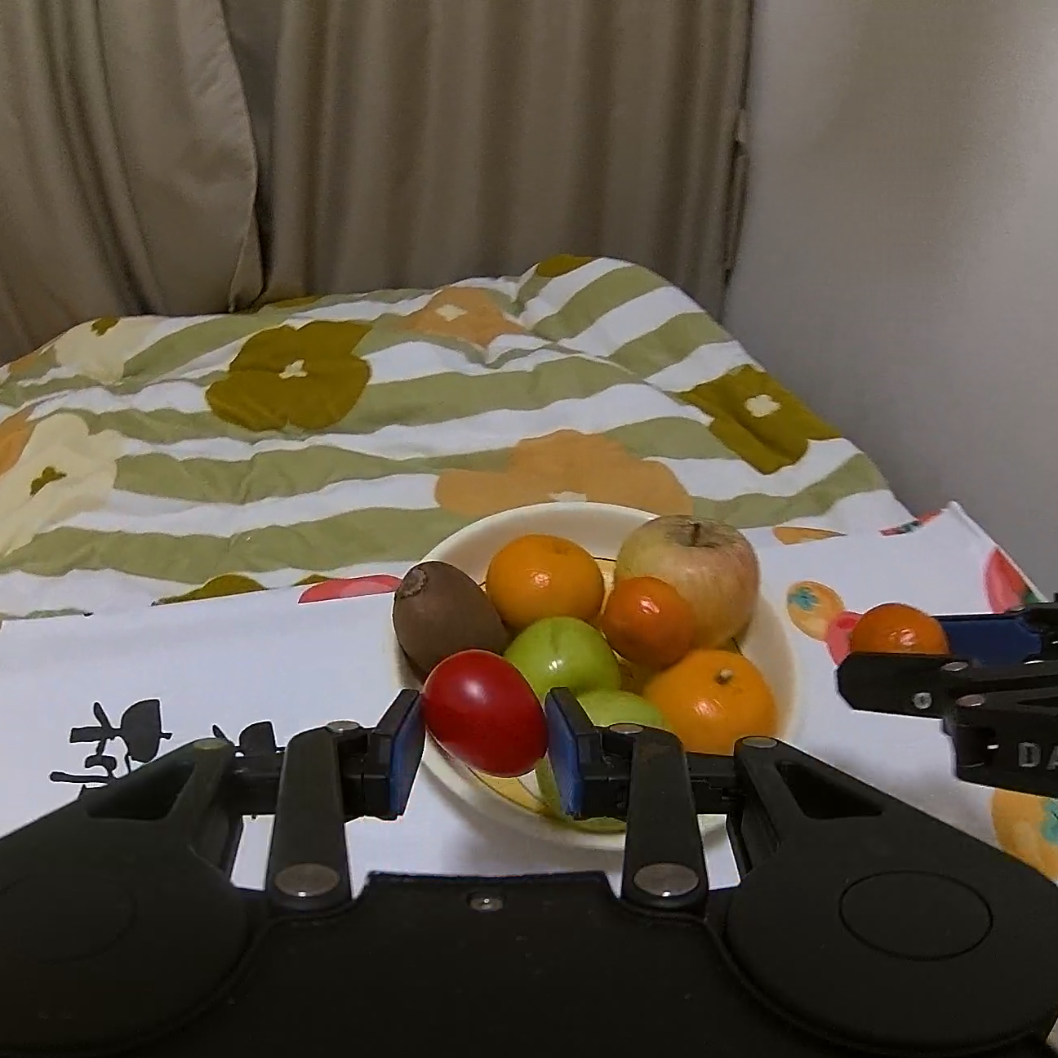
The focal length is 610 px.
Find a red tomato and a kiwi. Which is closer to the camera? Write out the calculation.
Red tomato: pixel (486, 713), depth ≈ 13.8 cm
Kiwi: pixel (446, 615), depth ≈ 25.9 cm
Comparison: 13.8 < 25.9
Closer: red tomato
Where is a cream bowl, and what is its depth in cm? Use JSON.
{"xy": [780, 653], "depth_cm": 27.8}
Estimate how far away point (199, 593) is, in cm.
59.8
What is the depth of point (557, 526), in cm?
34.5
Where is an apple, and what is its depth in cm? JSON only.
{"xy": [691, 571], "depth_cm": 26.6}
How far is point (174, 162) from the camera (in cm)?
79.4
